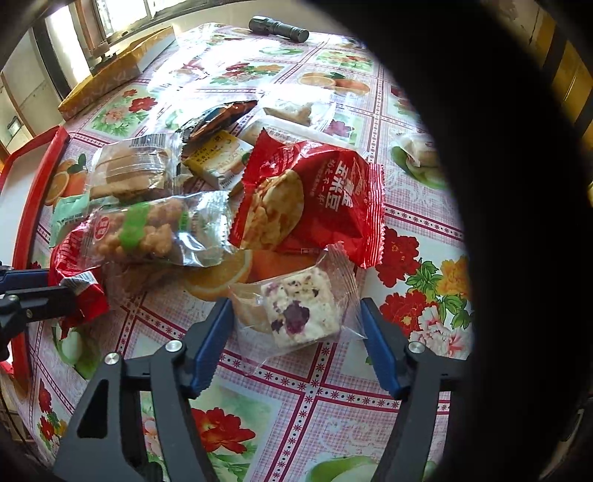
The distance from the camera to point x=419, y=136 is 163 mm.
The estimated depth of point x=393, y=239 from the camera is 140 mm.
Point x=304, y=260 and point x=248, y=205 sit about 46 mm from each other.
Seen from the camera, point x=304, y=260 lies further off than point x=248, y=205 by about 21 mm.
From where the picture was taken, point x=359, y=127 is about 189 mm away.
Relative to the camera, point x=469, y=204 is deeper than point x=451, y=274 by 25 mm.
